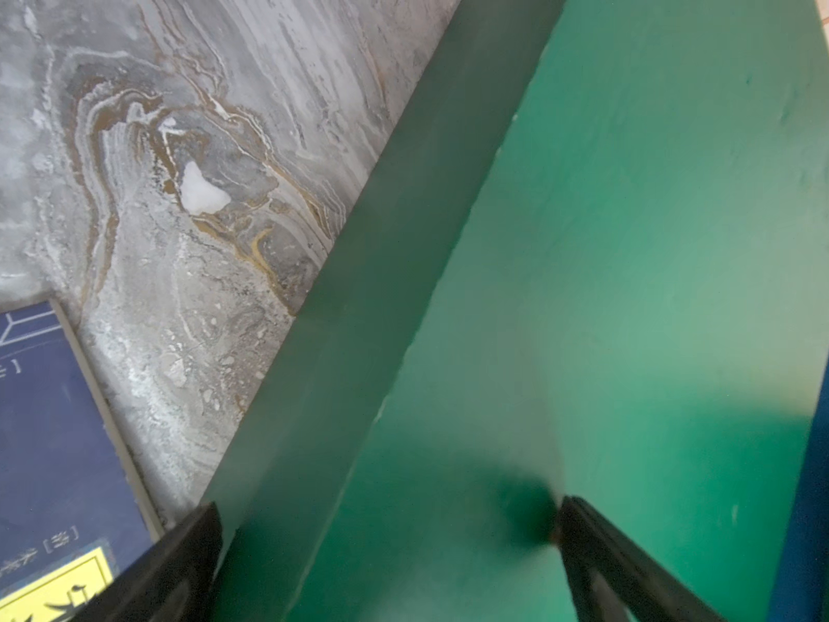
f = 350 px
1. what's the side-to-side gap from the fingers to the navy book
0.129 m left.
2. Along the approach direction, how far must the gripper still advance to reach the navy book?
About 0.019 m.
